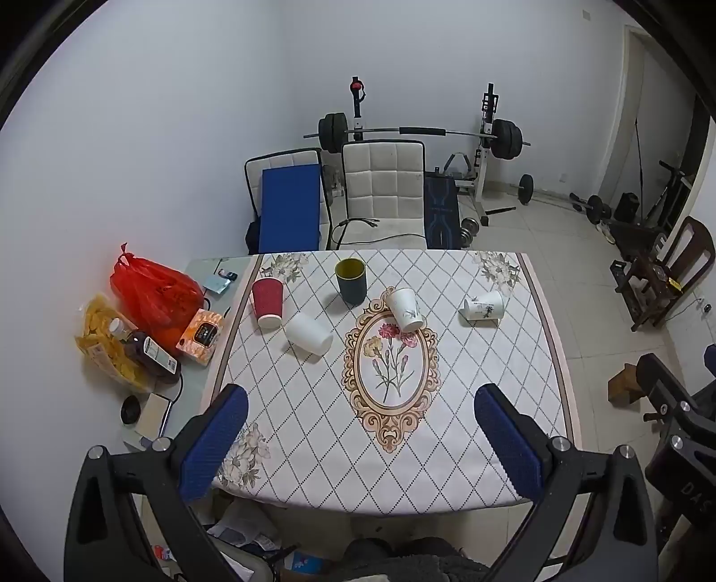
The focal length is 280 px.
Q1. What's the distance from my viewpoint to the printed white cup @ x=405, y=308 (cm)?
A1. 63.8 cm

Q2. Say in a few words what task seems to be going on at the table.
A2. Possibly sorting or tidying cups

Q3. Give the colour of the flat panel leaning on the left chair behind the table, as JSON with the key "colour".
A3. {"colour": "blue"}

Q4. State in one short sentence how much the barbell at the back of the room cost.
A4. The photo can't show what the barbell cost.

